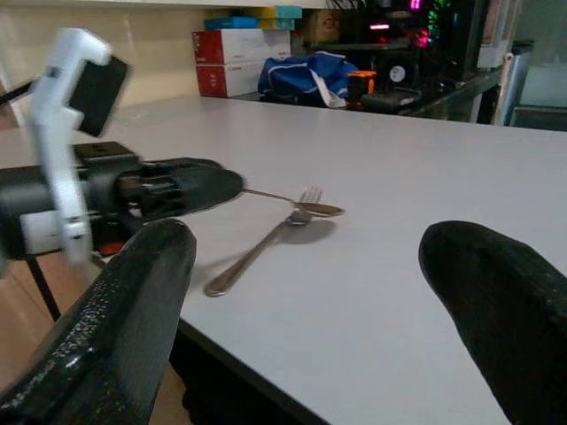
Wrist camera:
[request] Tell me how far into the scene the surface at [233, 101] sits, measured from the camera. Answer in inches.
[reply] 41.2
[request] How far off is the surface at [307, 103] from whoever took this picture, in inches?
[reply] 39.9
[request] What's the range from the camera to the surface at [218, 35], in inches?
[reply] 43.1
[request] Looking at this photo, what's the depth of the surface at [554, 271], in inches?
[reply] 2.7
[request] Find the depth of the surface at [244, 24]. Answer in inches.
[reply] 45.0
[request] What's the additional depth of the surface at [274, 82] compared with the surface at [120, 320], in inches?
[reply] 39.1
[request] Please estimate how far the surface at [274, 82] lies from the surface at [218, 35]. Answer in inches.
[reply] 9.3
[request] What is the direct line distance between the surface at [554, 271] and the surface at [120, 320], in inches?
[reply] 3.2
